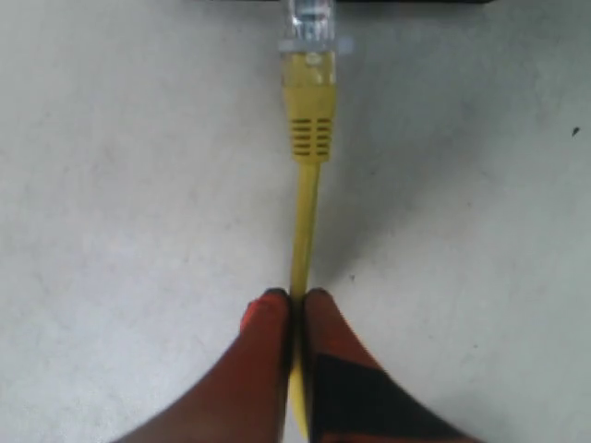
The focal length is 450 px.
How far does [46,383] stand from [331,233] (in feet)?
0.32

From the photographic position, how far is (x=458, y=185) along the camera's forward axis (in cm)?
13.4

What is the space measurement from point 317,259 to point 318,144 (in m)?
0.04

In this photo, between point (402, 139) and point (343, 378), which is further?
point (402, 139)

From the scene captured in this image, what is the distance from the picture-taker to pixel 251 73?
12.4 cm

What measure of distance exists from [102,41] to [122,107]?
0.67 inches

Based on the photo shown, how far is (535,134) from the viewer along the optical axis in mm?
132

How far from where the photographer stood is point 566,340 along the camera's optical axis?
14.7cm

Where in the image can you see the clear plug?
[311, 28]

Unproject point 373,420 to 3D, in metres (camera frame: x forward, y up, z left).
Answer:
(0.064, -0.031, -0.011)

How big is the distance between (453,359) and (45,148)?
0.14m

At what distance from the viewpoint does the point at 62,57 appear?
0.395ft

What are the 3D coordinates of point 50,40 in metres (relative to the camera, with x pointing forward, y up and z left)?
(0.119, 0.042, 0.063)

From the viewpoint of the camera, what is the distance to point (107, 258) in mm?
133

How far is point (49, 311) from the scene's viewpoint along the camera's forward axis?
0.446 feet

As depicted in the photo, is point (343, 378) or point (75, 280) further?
point (75, 280)

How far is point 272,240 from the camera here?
13.5 centimetres
